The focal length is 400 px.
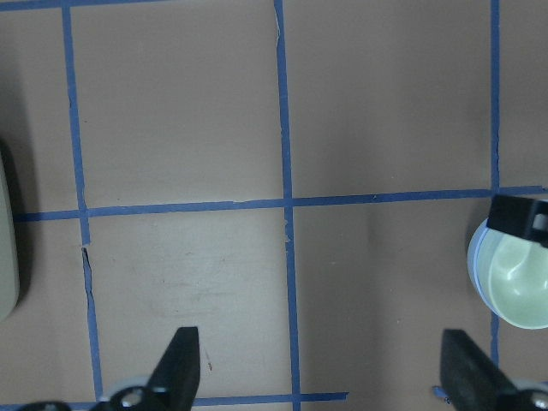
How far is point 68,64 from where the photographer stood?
0.444 metres

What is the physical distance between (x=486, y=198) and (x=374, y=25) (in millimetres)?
234

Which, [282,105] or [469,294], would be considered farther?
[469,294]

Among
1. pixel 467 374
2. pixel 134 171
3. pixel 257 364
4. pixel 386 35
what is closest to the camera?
pixel 467 374

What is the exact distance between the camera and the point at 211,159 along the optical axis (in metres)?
0.460

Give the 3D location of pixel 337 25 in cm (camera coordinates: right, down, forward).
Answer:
(6.2, -19.5, 43.2)

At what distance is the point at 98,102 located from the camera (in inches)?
17.74

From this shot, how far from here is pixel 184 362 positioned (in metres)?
0.123

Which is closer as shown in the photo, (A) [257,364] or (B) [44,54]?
(B) [44,54]

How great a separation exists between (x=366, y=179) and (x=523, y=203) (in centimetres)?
16.8

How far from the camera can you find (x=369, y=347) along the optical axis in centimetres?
50.1

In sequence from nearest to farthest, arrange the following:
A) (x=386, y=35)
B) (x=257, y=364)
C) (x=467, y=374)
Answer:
(x=467, y=374), (x=386, y=35), (x=257, y=364)

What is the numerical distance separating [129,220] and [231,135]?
158mm

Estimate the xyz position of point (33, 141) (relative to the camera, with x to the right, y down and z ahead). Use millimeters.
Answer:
(-284, -74, 460)

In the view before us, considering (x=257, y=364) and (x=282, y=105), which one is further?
(x=257, y=364)

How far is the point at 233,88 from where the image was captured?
0.445 metres

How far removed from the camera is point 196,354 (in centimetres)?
13.6

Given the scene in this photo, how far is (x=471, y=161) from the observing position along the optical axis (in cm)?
45.6

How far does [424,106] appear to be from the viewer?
445 mm

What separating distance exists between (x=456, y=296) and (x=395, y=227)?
11.8 centimetres

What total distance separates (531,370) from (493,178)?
10.06 inches

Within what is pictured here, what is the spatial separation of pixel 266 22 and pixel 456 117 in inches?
9.24

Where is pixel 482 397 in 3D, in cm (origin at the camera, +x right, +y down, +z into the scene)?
(5.7, 5.5, 11.3)
